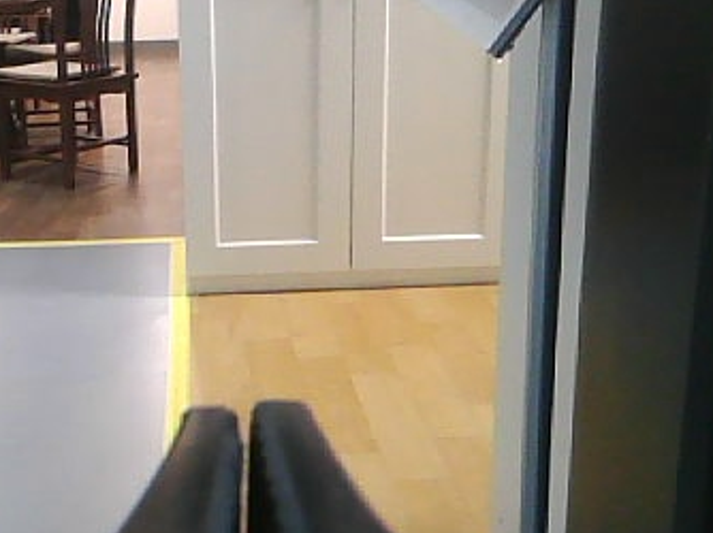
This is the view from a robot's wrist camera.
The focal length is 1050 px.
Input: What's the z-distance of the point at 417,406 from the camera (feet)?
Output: 7.5
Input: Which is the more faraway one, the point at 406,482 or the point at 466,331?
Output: point at 466,331
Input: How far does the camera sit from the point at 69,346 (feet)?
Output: 8.4
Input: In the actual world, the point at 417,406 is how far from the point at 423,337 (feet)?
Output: 1.2
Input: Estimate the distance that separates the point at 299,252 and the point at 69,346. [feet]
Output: 2.3
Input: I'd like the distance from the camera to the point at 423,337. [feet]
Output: 8.6
